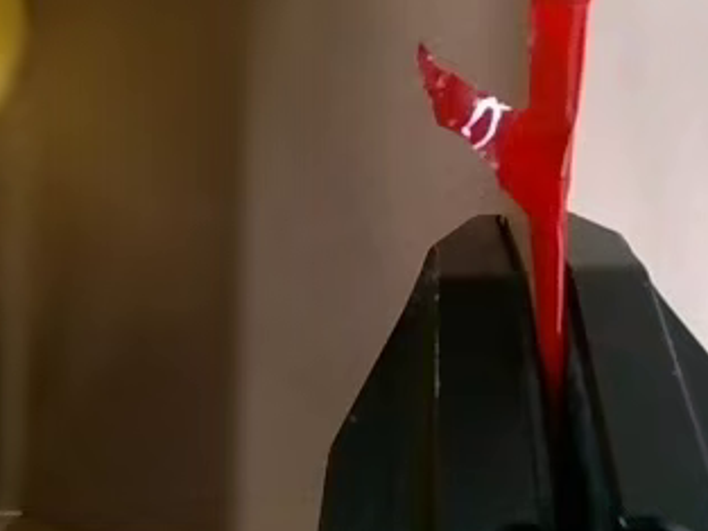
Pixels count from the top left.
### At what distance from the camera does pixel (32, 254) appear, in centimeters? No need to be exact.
Approx. 18 centimeters.

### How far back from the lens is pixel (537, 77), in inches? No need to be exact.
Approx. 3 inches.

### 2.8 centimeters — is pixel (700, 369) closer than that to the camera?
Nope.

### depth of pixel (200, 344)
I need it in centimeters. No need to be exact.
Approx. 18 centimeters.

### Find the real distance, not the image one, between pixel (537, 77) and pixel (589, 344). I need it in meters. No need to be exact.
Approx. 0.02 meters.

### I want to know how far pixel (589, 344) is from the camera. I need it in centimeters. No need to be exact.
Approx. 7 centimeters.

